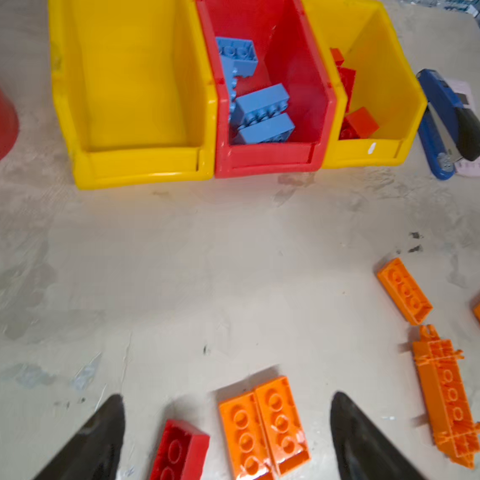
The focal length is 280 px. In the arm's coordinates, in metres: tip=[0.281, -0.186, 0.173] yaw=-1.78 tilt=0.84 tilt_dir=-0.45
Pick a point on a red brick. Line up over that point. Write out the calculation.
Red brick: pixel (175, 462)
Spot straight below the gripper: (173, 374)
Gap right in the picture: about 0.003 m
Gap up in the picture: about -0.054 m
Picture right, in the arm's axes = (cos(yaw), sin(yaw)) = (cos(-1.78), sin(-1.78)) = (-0.208, -0.978)
Picture up, in the arm's axes = (-sin(yaw), cos(yaw)) = (0.978, -0.208)
Move = gap right * picture right + gap up * picture up = 0.003 * (-0.208, -0.978) + (-0.054) * (0.978, -0.208) = (-0.053, 0.008) m
Target = tip + move = (0.281, -0.186) + (-0.053, 0.008) = (0.228, -0.178) m
Distance to move = sqrt((-0.053)^2 + 0.008^2) = 0.054 m
Lined up already (within 0.02 m)? 0.054 >= 0.02, so no
